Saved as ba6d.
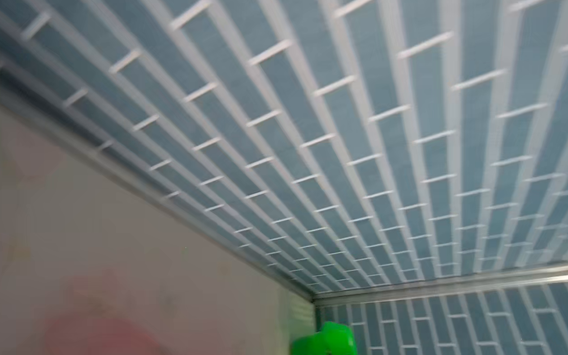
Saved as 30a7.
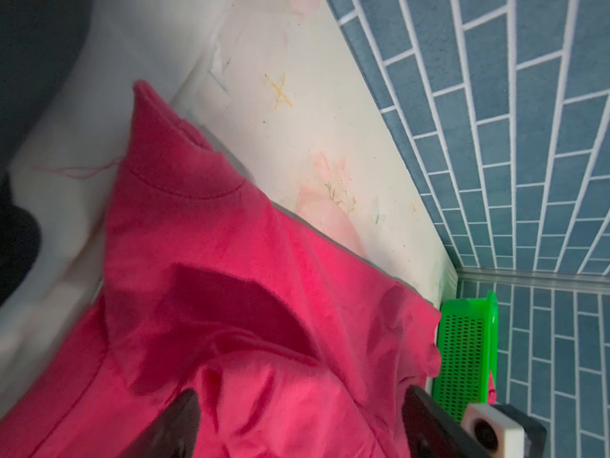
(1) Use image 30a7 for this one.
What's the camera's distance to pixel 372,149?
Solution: 327mm
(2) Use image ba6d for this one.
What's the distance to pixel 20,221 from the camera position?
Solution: 262mm
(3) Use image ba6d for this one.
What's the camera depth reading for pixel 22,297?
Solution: 243mm
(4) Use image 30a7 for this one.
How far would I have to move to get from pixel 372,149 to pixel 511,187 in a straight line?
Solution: 298mm
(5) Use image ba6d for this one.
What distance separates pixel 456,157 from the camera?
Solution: 430mm
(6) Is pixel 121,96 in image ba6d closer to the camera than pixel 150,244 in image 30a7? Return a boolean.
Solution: False
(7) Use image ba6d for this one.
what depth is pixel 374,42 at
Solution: 288mm
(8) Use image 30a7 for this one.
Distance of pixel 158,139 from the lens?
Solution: 108mm
